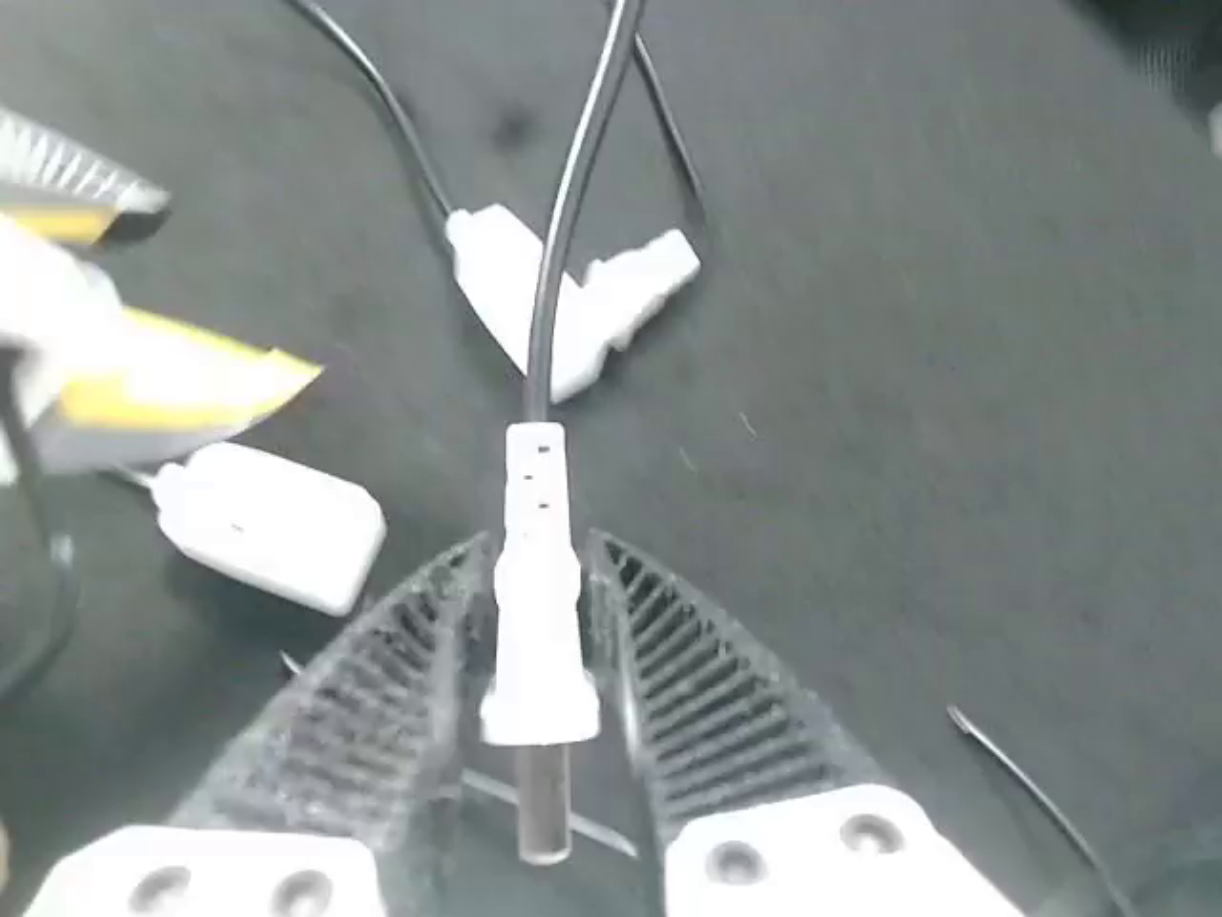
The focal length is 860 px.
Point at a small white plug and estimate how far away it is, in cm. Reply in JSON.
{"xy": [541, 702], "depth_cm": 11.9}
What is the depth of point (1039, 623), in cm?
27.5
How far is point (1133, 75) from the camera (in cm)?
38.7
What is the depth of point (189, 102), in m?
0.30
